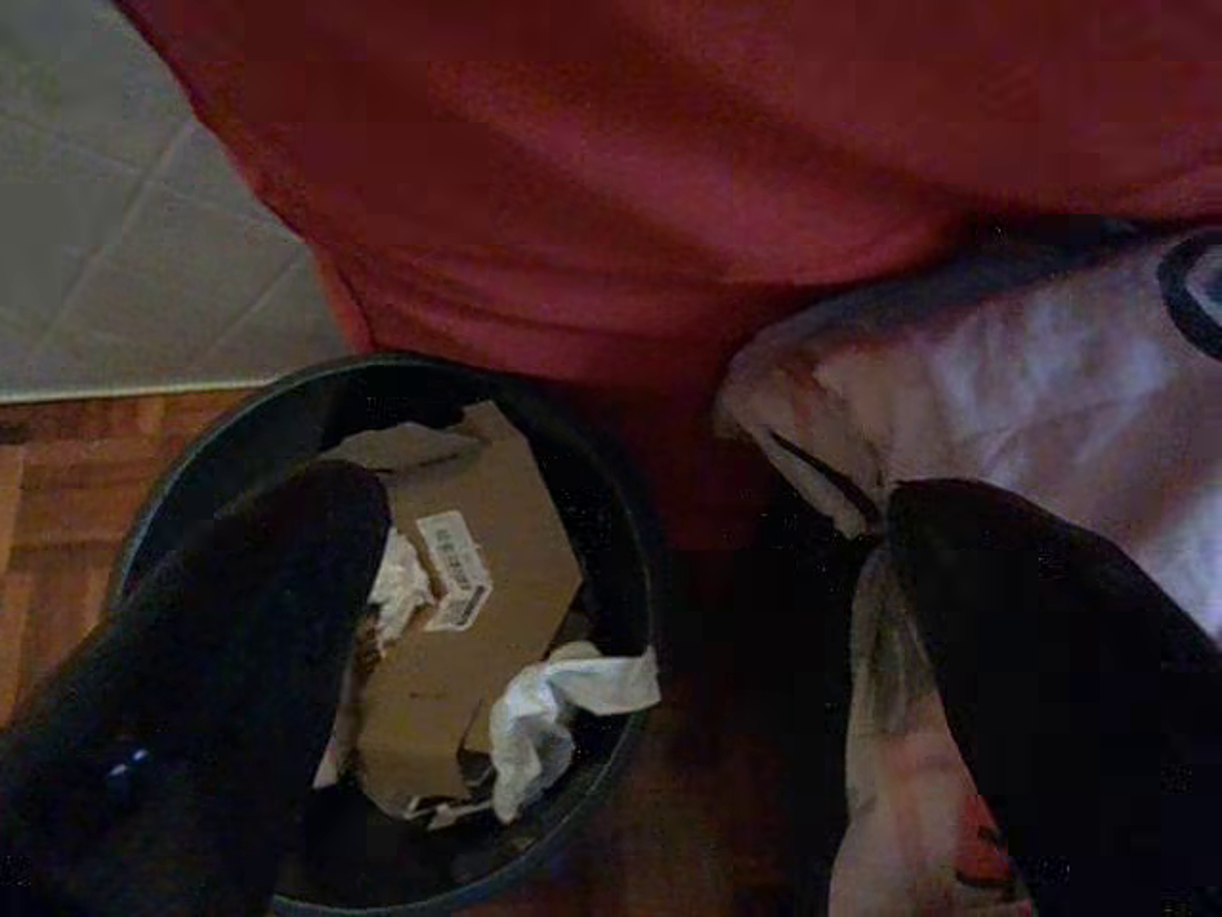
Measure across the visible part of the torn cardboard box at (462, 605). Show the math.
Real size ≈ 17.4 cm
Edges: (444, 430), (478, 749)
Size in pixels = sqrt((478 - 444)^2 + (749 - 430)^2) = 321 px
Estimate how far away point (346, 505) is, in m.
0.09
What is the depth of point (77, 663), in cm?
5.7
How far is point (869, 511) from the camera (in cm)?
37.3
